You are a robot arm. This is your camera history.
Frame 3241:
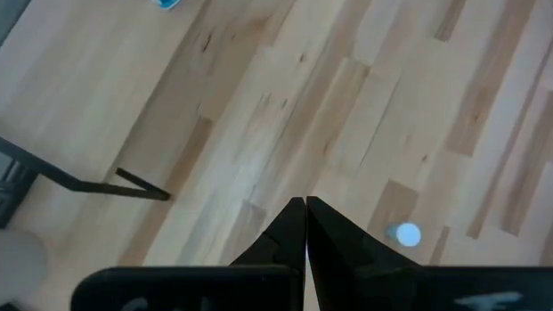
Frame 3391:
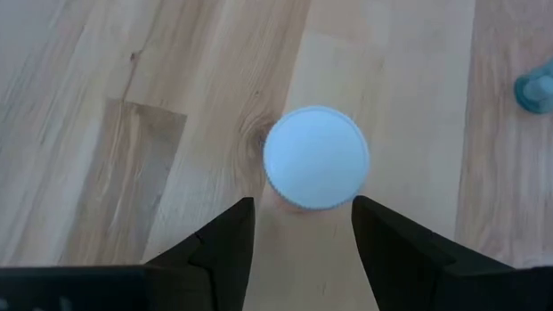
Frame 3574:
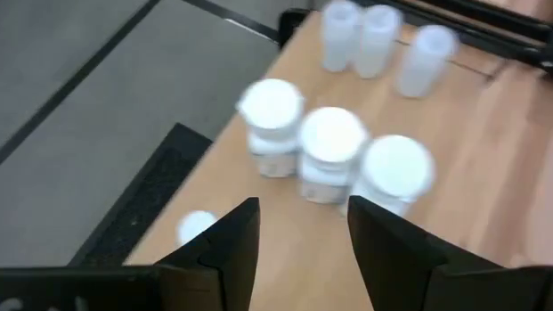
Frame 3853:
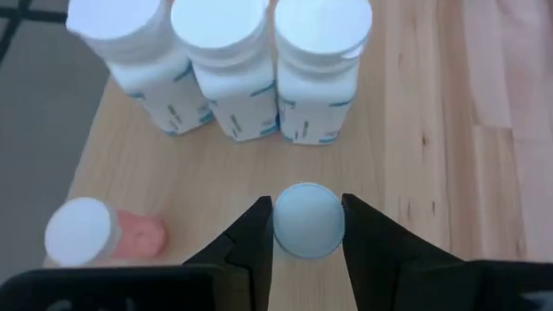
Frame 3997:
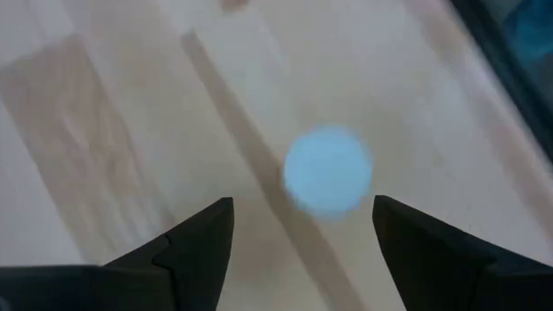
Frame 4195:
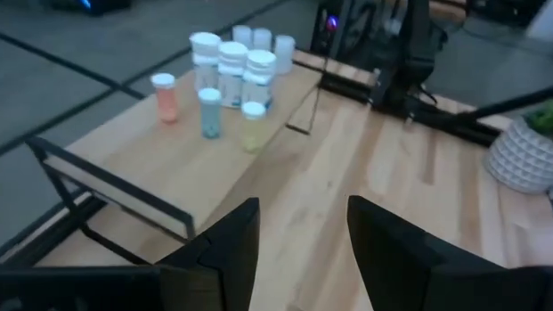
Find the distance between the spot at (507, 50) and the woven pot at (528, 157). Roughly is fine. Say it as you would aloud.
One hundred forty-four inches.
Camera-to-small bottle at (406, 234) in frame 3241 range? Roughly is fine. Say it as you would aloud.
Thirteen inches.
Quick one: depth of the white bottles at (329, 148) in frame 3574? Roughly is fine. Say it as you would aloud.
Seven inches.
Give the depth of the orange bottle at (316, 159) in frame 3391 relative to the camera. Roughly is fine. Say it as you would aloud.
Three inches.
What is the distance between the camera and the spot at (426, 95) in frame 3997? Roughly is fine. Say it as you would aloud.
Six inches.
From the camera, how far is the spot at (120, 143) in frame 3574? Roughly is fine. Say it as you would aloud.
Fifty-two inches.
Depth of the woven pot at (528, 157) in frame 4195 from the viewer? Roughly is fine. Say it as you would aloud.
Twenty-two inches.
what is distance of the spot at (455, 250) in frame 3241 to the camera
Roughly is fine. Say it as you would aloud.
Fifteen inches.
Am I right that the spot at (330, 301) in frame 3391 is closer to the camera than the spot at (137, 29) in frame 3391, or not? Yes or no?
Yes.
